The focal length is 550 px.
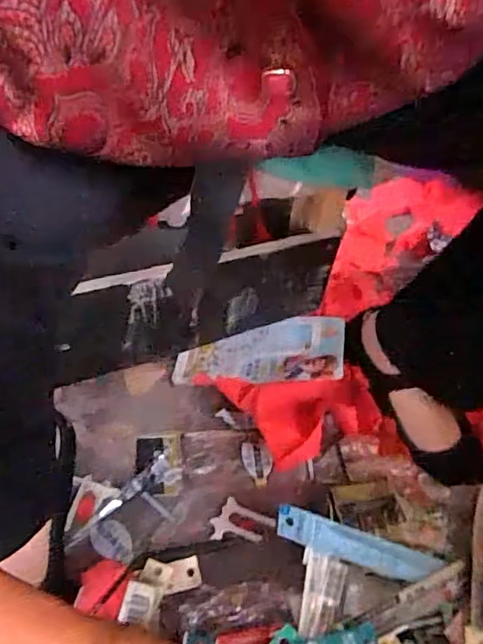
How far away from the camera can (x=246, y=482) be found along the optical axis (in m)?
0.522

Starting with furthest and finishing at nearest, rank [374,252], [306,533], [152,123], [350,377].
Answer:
[374,252] → [350,377] → [306,533] → [152,123]

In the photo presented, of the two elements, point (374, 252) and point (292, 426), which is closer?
point (292, 426)

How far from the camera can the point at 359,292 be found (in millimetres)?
673

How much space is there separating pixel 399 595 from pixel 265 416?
0.187 m

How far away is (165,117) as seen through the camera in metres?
0.170

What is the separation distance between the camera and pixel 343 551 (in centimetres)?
43.0

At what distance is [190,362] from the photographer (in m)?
0.601

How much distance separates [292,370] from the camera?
1.858 ft

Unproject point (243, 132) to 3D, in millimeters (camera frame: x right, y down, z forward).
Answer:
(0, -65, 198)

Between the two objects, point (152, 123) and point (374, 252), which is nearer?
point (152, 123)

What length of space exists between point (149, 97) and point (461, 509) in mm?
468

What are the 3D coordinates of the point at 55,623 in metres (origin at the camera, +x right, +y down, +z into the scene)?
(-0.090, 0.146, 0.249)

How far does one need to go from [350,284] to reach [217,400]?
0.749 feet

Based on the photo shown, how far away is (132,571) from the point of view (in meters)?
0.448

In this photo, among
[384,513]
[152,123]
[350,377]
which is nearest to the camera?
[152,123]

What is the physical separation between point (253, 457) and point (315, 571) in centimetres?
13.9

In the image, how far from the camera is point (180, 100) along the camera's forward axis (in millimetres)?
171

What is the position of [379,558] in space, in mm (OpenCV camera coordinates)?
(111, 192, 439)

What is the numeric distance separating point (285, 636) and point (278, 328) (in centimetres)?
32.0

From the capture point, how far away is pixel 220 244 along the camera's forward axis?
0.480 metres

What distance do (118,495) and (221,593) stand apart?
0.141 m

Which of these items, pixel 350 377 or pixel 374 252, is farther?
pixel 374 252
